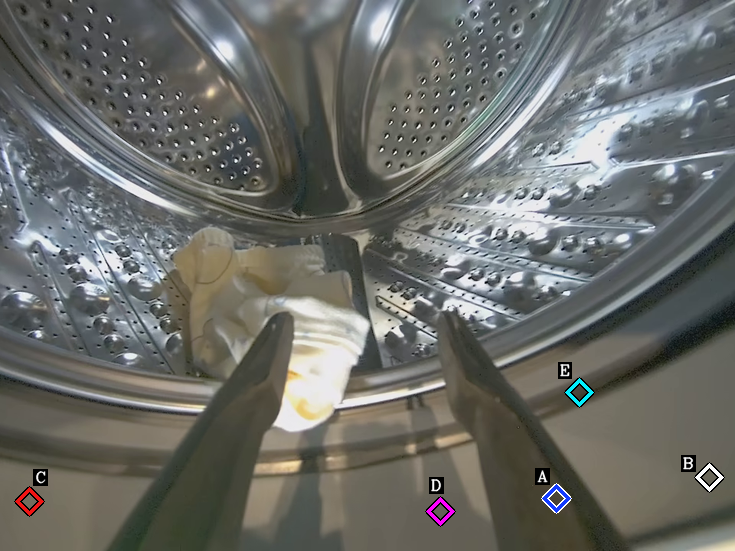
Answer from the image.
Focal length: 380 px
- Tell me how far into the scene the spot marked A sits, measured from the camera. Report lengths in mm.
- The camera depth at the spot marked A is 56 mm.
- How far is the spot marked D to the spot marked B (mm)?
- A straight line from the spot marked D to the spot marked B would be 86 mm long.
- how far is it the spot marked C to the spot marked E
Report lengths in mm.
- The direct distance between the spot marked C and the spot marked E works out to 199 mm.
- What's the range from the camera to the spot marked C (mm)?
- The depth of the spot marked C is 129 mm.
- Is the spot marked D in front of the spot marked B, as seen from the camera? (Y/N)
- N.
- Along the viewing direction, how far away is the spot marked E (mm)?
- The depth of the spot marked E is 127 mm.
